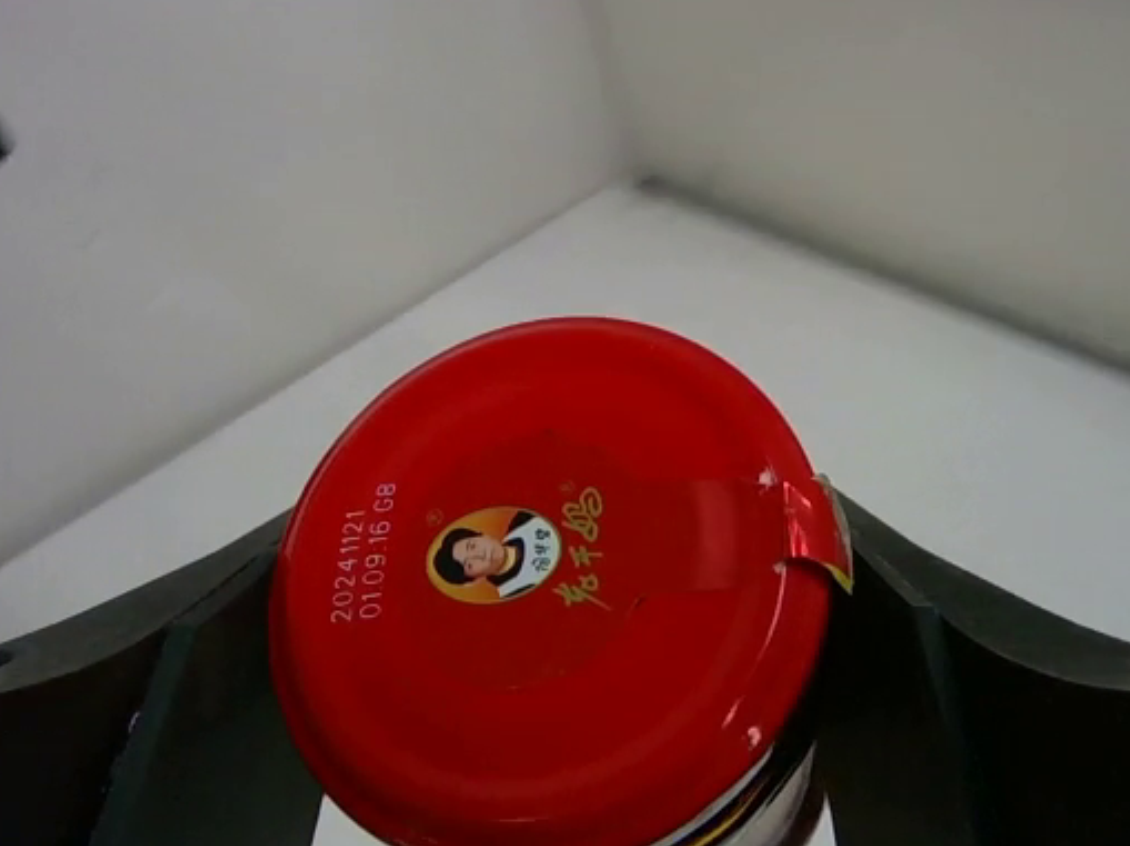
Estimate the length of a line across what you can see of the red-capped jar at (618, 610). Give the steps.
True size ~ 6.2 cm
Edge pixels: (277, 568), (821, 636)
Size in pixels = sqrt((821 - 277)**2 + (636 - 568)**2) = 548 px
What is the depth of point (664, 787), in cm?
8.0
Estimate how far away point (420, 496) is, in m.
0.102
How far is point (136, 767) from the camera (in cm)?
7.3
